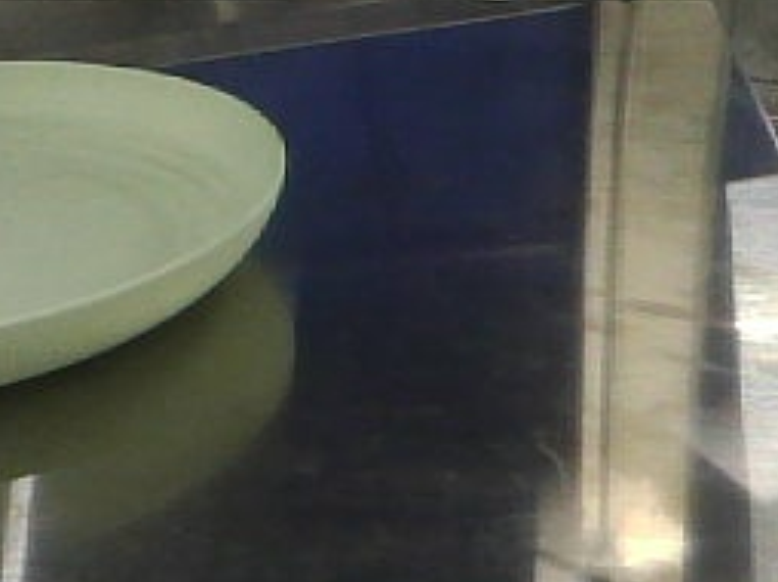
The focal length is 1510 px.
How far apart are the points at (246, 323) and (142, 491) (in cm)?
7.1
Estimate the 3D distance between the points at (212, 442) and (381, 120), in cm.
47.5
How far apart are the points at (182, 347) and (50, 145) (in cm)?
14.6
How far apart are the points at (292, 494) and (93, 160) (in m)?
0.217
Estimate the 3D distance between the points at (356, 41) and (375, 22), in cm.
1.4
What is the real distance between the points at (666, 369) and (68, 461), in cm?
15.5
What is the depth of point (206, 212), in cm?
47.7
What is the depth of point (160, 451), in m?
0.395
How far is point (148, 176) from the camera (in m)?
0.508
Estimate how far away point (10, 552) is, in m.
0.371
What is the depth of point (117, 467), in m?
0.386
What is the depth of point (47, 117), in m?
0.538
